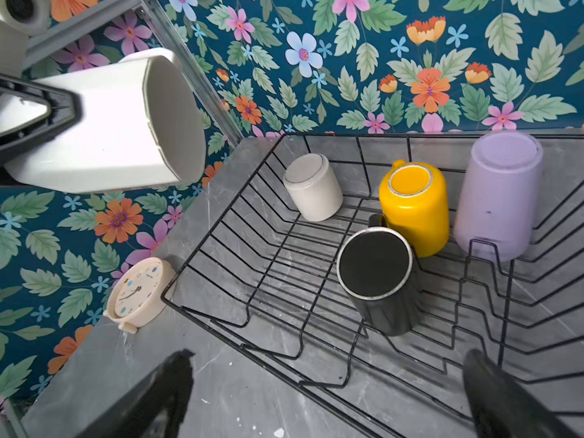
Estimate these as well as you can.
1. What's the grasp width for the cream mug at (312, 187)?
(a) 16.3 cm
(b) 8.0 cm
b
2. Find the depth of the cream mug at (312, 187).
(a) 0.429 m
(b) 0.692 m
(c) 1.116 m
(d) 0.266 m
a
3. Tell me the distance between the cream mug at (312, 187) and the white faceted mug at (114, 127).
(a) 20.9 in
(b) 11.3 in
b
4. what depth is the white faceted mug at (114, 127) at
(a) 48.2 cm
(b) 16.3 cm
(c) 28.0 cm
b
